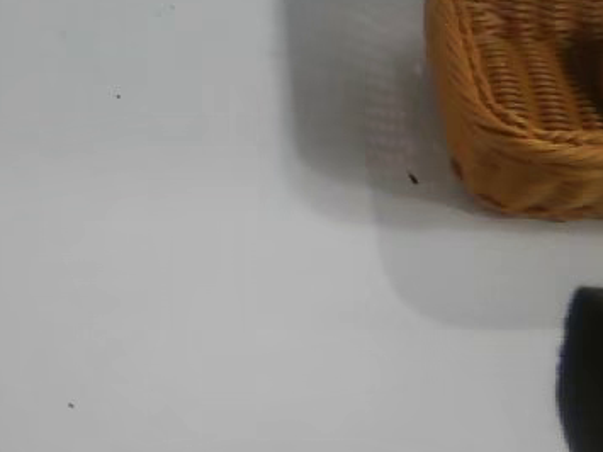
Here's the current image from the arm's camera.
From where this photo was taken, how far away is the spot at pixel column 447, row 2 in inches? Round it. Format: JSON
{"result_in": 16}
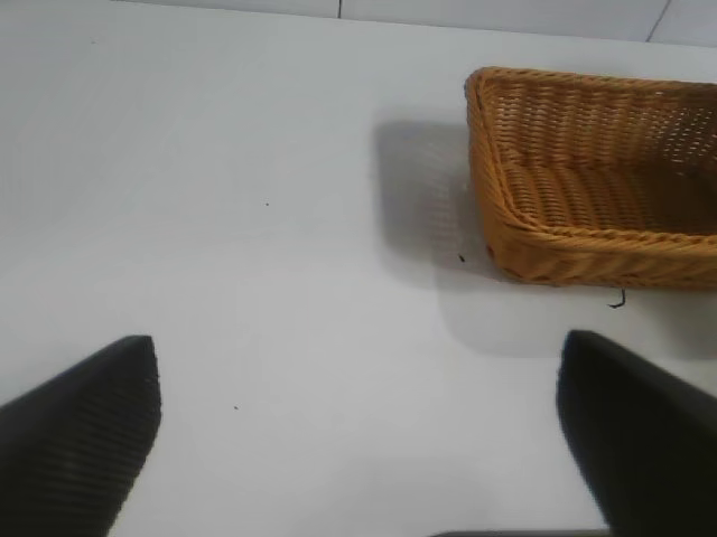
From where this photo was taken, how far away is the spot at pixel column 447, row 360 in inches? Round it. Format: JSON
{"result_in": 16}
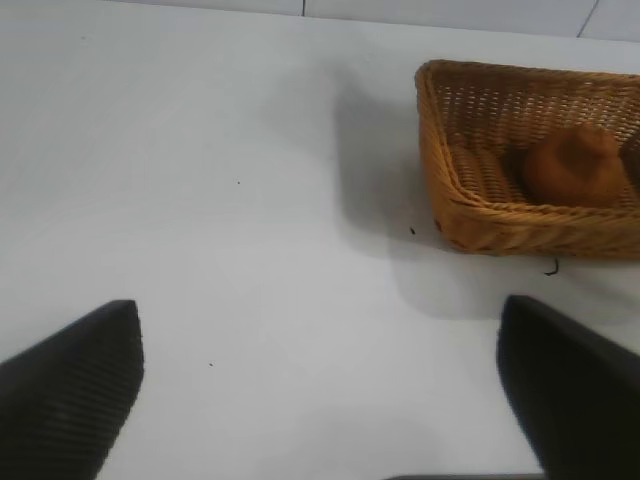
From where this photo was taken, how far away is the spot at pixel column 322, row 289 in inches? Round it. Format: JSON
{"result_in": 16}
